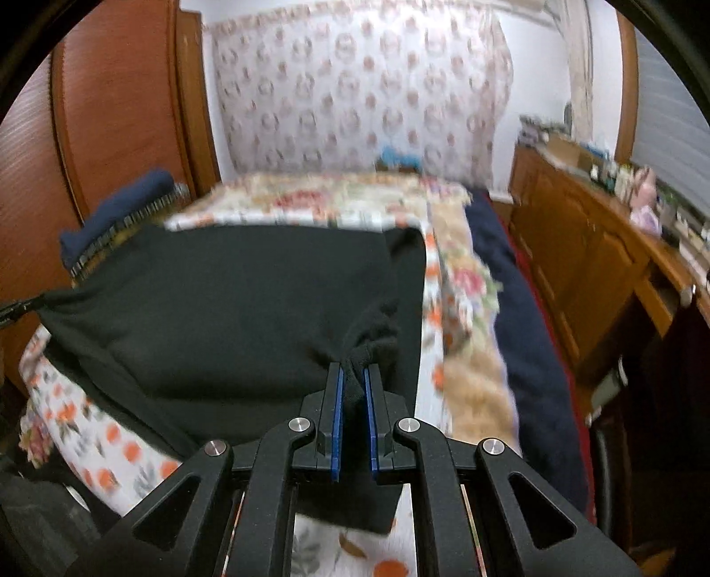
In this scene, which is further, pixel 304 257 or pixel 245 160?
pixel 245 160

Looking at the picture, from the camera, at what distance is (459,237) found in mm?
958

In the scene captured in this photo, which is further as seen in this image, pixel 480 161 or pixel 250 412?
pixel 480 161

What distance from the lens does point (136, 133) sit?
81.7 cm

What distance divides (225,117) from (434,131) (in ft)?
5.667

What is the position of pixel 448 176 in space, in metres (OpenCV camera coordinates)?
(0.741, -0.940, 1.906)

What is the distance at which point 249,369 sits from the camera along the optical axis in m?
0.204

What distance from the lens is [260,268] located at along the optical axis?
0.275 m

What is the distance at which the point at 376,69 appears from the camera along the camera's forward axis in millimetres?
1506

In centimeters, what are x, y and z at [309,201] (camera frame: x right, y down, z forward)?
(-18.6, -44.3, 119.5)

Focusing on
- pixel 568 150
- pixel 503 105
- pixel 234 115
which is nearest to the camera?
pixel 568 150

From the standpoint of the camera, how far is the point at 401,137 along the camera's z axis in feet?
5.902

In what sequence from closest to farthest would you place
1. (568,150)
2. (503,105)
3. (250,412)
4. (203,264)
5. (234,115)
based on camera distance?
(250,412) → (203,264) → (568,150) → (503,105) → (234,115)

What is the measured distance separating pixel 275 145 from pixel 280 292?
220.9 cm

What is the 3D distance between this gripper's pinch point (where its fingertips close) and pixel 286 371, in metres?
0.090

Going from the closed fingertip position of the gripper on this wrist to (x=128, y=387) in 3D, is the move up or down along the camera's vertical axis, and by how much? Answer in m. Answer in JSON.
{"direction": "down", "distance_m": 0.040}

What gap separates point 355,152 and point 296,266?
78.17 inches

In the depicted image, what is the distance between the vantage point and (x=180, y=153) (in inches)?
45.42

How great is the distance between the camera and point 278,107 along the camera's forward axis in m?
1.781

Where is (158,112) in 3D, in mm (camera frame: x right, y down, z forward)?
(-946, -924, 899)

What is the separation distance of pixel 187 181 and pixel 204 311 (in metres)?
1.442

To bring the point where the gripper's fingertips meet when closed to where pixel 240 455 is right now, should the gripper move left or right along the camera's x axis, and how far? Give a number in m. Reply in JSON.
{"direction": "left", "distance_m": 0.033}

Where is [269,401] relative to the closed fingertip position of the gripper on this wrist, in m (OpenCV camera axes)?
(-0.063, 0.040, 0.070)

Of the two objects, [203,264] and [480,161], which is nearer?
[203,264]

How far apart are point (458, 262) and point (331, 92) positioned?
1723 mm

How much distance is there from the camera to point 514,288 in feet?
2.320

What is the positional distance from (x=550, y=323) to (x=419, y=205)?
0.920 metres
